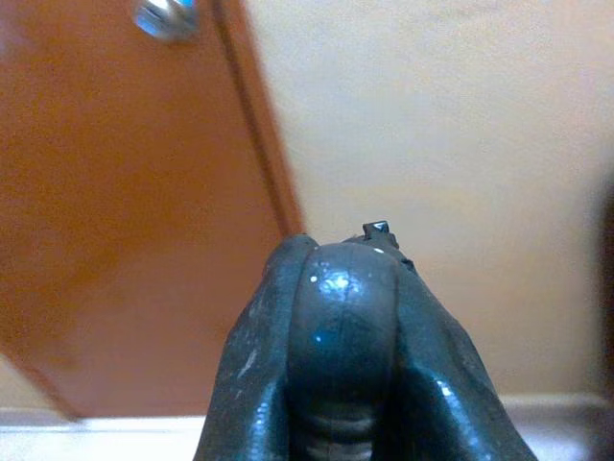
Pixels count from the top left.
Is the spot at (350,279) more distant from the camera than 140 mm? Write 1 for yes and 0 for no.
0
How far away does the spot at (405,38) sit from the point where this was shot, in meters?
0.43 m
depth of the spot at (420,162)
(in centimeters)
52 cm
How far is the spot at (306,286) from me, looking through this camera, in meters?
0.06 m
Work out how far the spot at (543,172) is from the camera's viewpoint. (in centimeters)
50 cm
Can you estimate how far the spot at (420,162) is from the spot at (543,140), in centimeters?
15 cm
